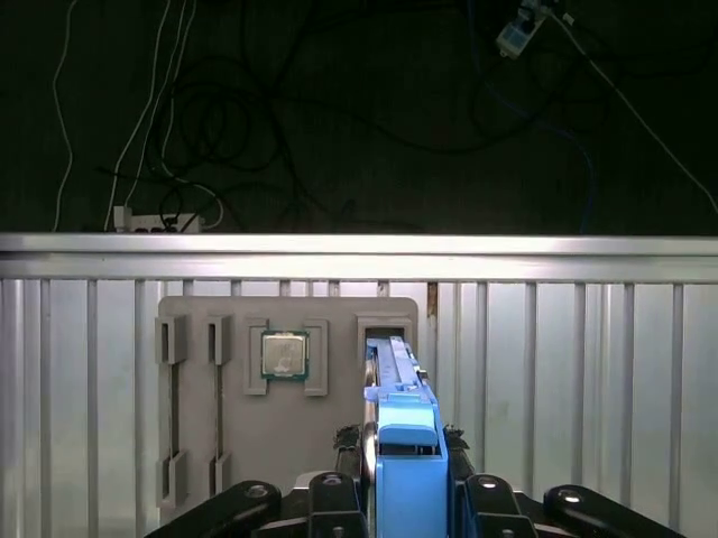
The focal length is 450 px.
Find the distance between the processor chip near (285, 350) and the white power strip near (128, 223). Roughly 103.7cm
Could you tell me the width of the processor chip near (285, 350)? Roughly 3.6cm
Which is farther away in this picture, the processor chip near (285, 350) or the white power strip near (128, 223)? The white power strip
